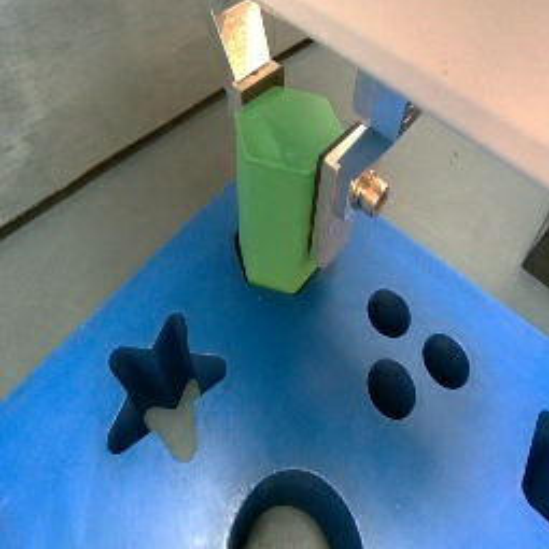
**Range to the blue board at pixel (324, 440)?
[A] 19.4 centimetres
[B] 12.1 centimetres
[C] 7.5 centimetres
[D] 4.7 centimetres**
[B]

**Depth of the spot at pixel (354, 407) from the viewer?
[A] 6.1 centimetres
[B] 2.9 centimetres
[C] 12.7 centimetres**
[C]

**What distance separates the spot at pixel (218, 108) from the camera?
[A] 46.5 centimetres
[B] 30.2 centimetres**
[B]

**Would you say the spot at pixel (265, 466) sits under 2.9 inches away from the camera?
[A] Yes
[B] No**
[B]

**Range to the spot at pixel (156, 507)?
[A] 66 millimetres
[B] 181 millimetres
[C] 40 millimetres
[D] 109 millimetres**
[D]

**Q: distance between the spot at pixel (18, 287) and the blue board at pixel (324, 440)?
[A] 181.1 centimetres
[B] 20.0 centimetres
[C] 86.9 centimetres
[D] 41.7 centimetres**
[B]

